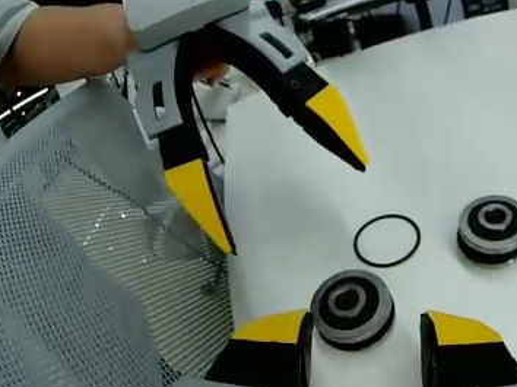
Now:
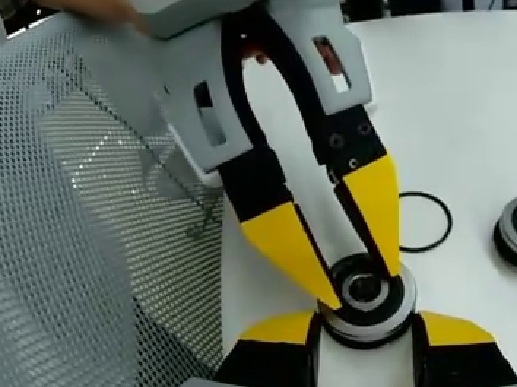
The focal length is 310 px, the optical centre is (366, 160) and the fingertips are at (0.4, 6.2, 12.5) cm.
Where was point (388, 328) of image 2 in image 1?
[370, 329]
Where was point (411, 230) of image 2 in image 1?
[384, 248]
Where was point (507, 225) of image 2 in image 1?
[465, 228]
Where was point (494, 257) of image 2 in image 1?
[460, 258]
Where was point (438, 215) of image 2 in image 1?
[407, 230]
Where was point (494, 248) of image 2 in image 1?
[459, 250]
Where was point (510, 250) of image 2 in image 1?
[471, 249]
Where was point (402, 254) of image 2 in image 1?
[375, 269]
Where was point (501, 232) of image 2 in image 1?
[461, 235]
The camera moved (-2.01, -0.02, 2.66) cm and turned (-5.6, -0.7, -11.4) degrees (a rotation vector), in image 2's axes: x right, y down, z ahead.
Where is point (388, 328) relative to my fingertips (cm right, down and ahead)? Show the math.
In image 1: (370, 329)
Lens distortion: too large to triangulate
Depth by eye ≈ 10.6 cm
Right of the camera ≈ 0.8 cm
Down from the camera ≈ 6.4 cm
Offset = (right, down, depth) - fingertips = (0.8, 6.4, 10.6) - (0.4, 6.2, 12.5) = (0.4, 0.2, -1.9) cm
Is that point where the fingertips would close? yes
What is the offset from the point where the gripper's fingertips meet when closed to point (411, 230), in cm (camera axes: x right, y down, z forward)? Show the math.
In image 1: (384, 248)
Lens distortion: small
Corrected for the turn = (384, 248) rotated by (5.6, 0.7, 11.4) degrees = (373, 218)
Parallax in x = 373 - 411 = -38 px
Pixels from centre = 373 - 366 = 7 px
Depth = (focal length * move right - pixels from centre * move ahead) / parallax = (310 * (-2.01) - 7 * 2.66) / (-38) = (-623.1 - 18.62) / (-38) = -641.72 / (-38) = 16.9 cm
Right of the camera = (x - centre x) * depth / focal length = (411 - 366) * 16.9 / 310 = 2.5 cm
Down from the camera = (y - centre y) * depth / focal length = (230 - 160) * 16.9 / 310 = 3.8 cm
Offset = (right, down, depth) - fingertips = (2.5, 3.8, 16.9) - (0.4, 6.2, 12.5) = (2.1, -2.4, 4.4) cm
Is that point where the fingertips would close? no
